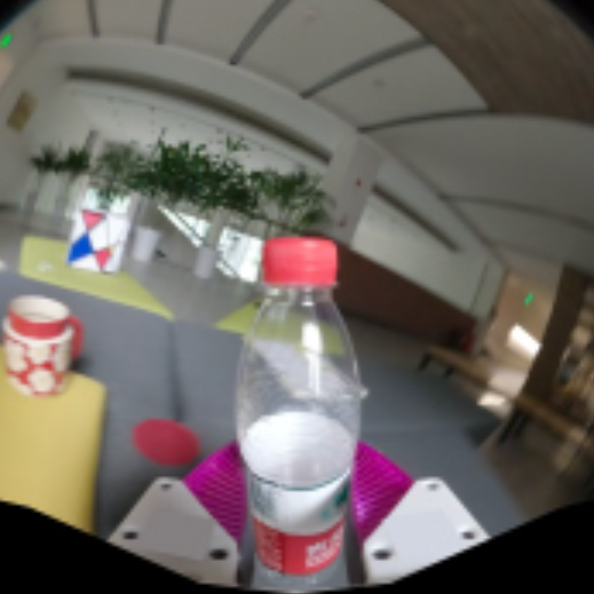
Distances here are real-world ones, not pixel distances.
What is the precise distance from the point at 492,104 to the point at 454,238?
5.82 metres

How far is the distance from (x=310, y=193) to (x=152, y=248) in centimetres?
226.9

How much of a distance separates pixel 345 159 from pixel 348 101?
44.46 inches

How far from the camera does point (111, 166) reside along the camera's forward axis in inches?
182.99

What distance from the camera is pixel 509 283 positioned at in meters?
7.41

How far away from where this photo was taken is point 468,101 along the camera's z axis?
2337 mm

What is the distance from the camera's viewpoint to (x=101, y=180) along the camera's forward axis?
15.428 feet

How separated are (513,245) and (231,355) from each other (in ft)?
23.77

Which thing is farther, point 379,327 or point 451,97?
point 379,327

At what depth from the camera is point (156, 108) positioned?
5109mm

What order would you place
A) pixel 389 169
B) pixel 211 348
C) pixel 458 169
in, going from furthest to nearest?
1. pixel 389 169
2. pixel 458 169
3. pixel 211 348

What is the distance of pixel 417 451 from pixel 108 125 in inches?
316.93

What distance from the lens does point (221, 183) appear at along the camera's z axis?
367.7 centimetres

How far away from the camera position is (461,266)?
8.25 meters

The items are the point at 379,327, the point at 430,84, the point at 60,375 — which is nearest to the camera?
the point at 60,375

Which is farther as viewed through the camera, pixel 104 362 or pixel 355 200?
pixel 355 200

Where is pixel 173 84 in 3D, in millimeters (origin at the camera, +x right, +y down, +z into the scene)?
(-2224, -3971, 4056)

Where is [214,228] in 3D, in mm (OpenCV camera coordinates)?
(-1513, -1289, 5326)

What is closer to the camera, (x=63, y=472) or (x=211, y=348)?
(x=63, y=472)

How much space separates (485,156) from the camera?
3.21 metres

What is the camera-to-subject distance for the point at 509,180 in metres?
3.37

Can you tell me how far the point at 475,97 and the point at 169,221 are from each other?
5.22 m

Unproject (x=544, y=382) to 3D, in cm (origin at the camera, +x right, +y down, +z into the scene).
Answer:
(464.5, 147.3, 395.4)
